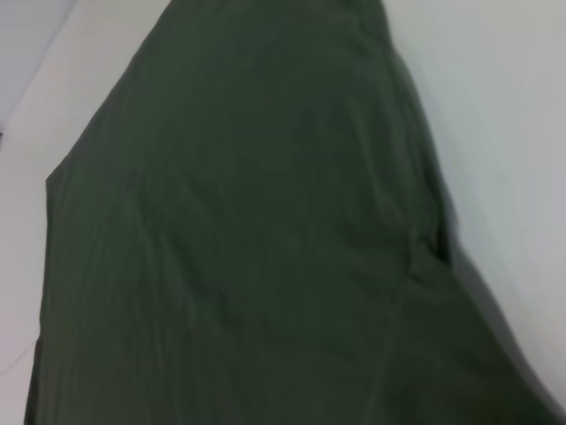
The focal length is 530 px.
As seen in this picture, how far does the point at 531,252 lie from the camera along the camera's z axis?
20.6 cm

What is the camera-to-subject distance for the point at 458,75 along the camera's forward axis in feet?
0.839

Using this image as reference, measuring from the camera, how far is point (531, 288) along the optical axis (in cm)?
20.3

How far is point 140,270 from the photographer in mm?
458

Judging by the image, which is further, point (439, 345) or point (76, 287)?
point (76, 287)

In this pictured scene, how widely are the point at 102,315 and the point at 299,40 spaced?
30.2 cm

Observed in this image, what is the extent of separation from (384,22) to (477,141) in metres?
0.105

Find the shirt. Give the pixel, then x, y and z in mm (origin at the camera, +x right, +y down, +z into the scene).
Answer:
(248, 231), at (-26, 11, 351)

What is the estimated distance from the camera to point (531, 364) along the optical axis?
0.195m

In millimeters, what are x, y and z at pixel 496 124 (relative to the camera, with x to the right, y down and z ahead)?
(90, -39, 233)

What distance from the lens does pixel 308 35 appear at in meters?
0.360

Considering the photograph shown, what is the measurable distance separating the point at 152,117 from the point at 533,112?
0.393 metres

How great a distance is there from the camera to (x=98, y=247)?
54.5 cm

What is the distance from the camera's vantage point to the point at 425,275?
0.721ft

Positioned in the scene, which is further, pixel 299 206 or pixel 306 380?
pixel 299 206

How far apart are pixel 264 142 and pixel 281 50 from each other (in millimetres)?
69

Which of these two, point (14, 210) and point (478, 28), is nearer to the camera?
point (478, 28)

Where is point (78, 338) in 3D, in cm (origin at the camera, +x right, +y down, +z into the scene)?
(-20.1, 11.9, 51.8)
